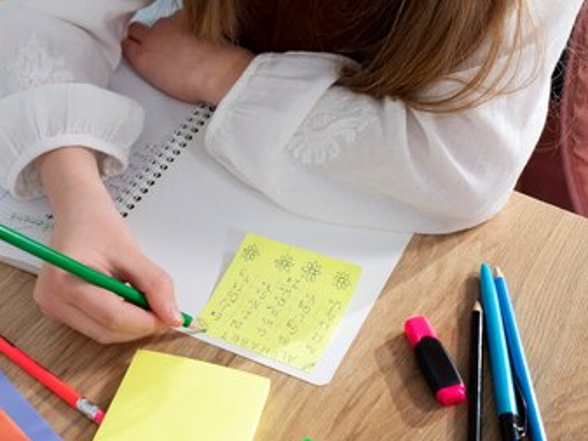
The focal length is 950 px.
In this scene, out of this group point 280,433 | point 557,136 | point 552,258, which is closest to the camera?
point 280,433

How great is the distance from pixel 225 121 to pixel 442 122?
190 mm

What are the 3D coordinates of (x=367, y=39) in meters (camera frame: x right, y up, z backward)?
(0.07, 0.18, -0.96)

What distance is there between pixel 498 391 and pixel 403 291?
0.38 feet

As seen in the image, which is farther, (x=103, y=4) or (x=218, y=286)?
(x=103, y=4)

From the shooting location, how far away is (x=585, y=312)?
30.2 inches

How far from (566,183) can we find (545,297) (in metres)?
0.33

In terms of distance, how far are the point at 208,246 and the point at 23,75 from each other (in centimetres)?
25

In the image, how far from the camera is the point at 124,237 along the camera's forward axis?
761 millimetres

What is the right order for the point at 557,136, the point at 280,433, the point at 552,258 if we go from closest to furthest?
1. the point at 280,433
2. the point at 552,258
3. the point at 557,136

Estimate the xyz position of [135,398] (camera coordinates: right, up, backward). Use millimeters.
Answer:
(-114, -128, -678)

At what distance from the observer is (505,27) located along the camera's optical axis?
2.70ft

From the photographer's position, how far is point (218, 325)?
0.74m

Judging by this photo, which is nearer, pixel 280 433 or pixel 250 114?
pixel 280 433

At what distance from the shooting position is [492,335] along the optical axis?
2.39 ft

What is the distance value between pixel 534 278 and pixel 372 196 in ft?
0.49

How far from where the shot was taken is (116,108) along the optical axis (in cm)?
86

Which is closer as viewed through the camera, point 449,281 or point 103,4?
point 449,281

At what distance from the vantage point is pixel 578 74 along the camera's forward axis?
39.8 inches

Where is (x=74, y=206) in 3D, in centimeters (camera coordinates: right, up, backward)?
(-18, 1, -78)

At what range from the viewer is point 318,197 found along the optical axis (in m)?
0.82

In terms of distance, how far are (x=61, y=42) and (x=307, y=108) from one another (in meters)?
0.25

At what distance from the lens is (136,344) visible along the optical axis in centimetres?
72
